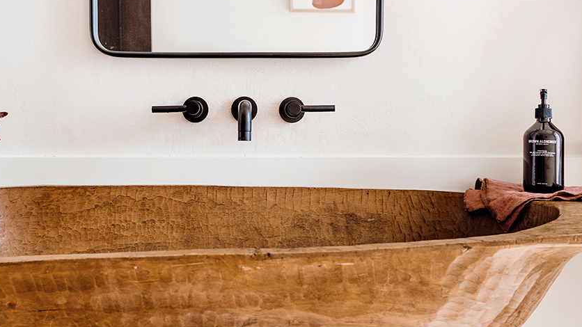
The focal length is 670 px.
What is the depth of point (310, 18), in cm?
144.0
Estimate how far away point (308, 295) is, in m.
0.873
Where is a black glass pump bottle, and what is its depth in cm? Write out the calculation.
Pixel: (543, 152)
Edge pixels: (542, 192), (543, 89)
Size in the image = √((543 − 542)² + (192 − 89)²) = 103 px
Real size ≈ 19.6 cm
Distance from the camera = focal length × real size / size in the image = 670 × 19.6 / 103 = 127.5 cm
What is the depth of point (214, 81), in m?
1.452
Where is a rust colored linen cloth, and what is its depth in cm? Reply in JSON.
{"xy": [518, 199], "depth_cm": 117.3}
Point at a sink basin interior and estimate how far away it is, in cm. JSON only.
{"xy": [177, 220], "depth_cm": 133.2}
